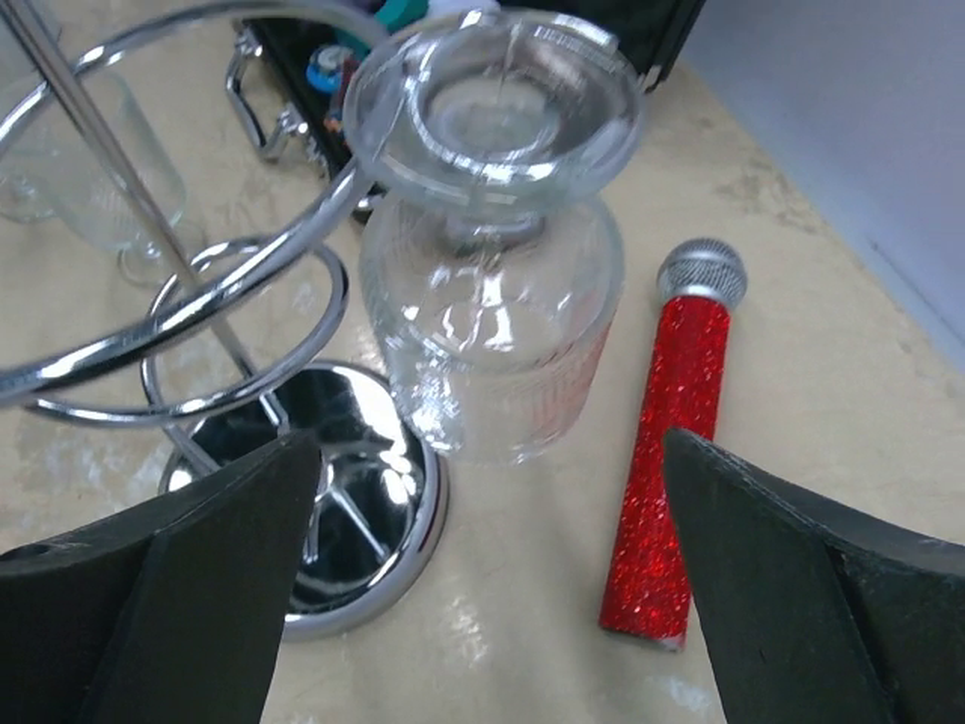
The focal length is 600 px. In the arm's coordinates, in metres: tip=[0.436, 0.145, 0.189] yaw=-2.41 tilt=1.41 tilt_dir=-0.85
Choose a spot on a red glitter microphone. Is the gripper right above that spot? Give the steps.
Red glitter microphone: at (701, 279)
Spot straight below the gripper: (479, 578)
Error right in the picture ≈ 0.123 m
Error up in the picture ≈ 0.153 m
Picture right, in the arm's axes = (cos(yaw), sin(yaw)) = (cos(-2.41), sin(-2.41)) = (-0.744, -0.668)
Picture up, in the arm's axes = (-sin(yaw), cos(yaw)) = (0.668, -0.744)
Move = error right × picture right + error up × picture up = 0.123 × (-0.744, -0.668) + 0.153 × (0.668, -0.744) = (0.011, -0.196) m
Target = tip + move = (0.436, 0.145) + (0.011, -0.196) = (0.447, -0.051) m
Distance to move = √(0.011² + (-0.196)²) = 0.196 m
Lined up (within 0.02 m)? 0.196 ≥ 0.02, so no
